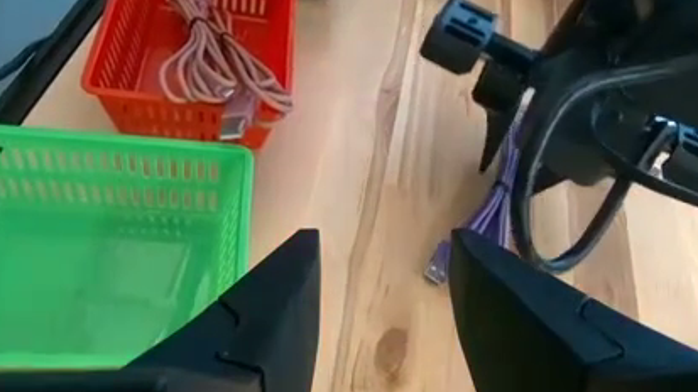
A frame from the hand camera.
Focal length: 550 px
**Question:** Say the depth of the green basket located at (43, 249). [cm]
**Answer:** That's 29.4cm.

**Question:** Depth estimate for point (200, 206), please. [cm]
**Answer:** Roughly 31.5cm from the viewpoint.

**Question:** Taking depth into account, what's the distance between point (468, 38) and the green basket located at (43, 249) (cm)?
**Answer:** Straight line: 26.3cm.

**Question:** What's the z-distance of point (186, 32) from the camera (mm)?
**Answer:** The camera is 389mm from point (186, 32).

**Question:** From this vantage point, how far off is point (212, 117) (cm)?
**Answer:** Around 31.4cm.

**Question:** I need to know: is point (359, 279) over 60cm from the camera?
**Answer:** no

